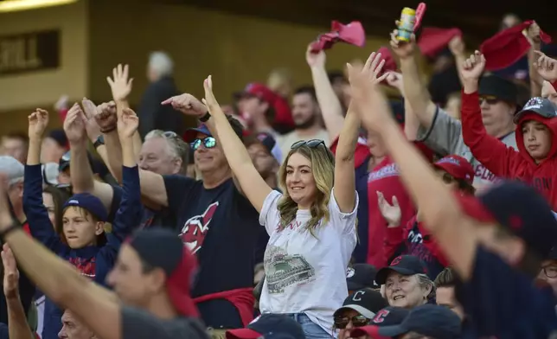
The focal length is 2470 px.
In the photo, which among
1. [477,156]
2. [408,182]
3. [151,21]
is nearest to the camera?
[408,182]

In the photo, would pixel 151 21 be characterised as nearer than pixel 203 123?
No

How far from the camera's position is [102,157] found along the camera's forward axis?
17.0m

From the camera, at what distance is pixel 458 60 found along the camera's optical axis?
1861 cm

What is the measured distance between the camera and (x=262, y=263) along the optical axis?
14.3 metres

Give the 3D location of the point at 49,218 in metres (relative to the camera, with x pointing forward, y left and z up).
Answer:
(15.35, 1.42, -0.30)

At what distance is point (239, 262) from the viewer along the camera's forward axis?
13.9 meters

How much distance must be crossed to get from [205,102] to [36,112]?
1.88 meters

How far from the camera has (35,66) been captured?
28219 millimetres

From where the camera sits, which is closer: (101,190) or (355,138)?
(355,138)

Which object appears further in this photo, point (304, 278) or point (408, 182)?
point (304, 278)

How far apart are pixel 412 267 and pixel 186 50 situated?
16007mm

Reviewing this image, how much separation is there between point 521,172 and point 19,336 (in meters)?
3.00

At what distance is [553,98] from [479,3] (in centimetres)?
1478

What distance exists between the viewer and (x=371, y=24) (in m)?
29.7

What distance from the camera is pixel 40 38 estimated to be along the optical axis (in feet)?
92.1

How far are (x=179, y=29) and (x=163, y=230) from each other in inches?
789

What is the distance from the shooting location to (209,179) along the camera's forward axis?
14.5m

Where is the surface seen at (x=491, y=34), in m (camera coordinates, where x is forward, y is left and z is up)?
(29.98, -2.59, 1.64)

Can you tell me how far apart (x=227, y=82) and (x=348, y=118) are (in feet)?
57.6

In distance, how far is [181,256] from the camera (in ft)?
27.7

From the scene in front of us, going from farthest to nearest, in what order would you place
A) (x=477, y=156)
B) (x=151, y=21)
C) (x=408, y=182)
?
1. (x=151, y=21)
2. (x=477, y=156)
3. (x=408, y=182)

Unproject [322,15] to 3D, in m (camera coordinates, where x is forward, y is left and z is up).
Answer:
(29.80, -0.53, 1.85)
